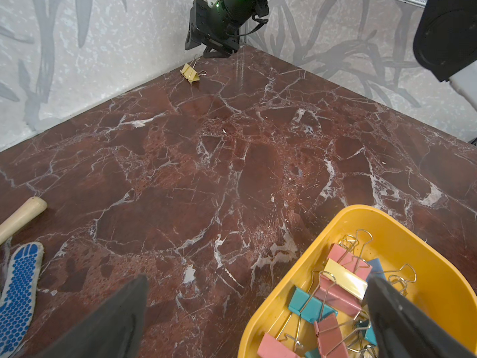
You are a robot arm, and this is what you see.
> How far is the yellow clip at (348, 281) from the end of the gripper fingers? (Unit: meters) Tell me briefly.
Something like 0.221 m.
